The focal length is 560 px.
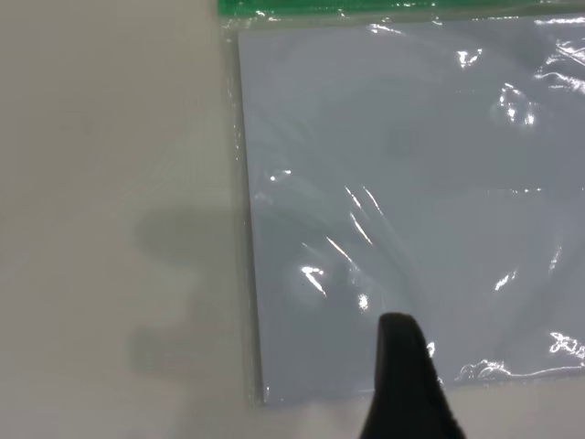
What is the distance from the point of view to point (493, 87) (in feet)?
1.133

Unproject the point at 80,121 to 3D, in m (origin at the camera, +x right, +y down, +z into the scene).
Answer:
(-0.124, -0.060, 0.322)

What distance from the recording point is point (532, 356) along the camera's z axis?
13.39 inches

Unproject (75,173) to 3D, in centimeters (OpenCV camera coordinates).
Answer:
(-12.7, -3.0, 32.1)

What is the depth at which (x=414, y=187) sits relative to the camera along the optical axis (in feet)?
1.109

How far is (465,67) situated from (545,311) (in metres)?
0.156

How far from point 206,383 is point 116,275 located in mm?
80

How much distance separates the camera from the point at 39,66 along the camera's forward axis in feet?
1.057

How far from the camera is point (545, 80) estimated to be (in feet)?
1.149

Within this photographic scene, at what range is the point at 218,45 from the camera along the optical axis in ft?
1.091

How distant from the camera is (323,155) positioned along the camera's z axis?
1.094 ft

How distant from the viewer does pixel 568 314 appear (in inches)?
13.52

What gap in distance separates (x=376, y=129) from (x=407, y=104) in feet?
0.081

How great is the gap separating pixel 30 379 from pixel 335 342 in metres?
0.171

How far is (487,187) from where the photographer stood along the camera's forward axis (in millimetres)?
343

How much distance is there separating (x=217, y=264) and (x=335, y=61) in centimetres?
14.0

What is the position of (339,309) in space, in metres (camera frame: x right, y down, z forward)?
(0.024, 0.049, 0.330)

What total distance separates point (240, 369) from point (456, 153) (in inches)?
7.19
